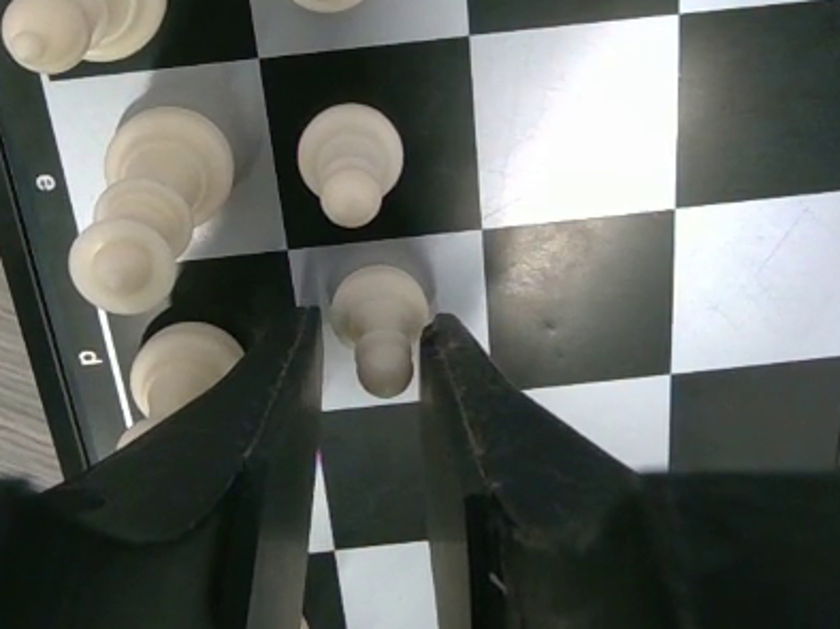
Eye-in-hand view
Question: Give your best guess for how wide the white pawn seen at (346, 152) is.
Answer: 1.5 centimetres.

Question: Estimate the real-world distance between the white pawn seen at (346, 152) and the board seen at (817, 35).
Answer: 7.4 centimetres.

